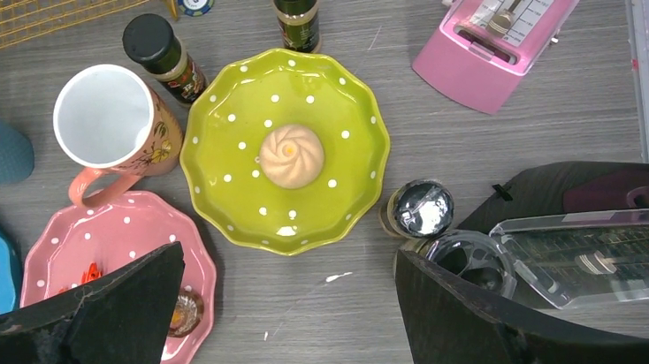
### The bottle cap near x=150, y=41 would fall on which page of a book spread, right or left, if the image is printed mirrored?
Right.

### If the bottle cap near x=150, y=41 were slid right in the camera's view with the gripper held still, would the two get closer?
Yes.

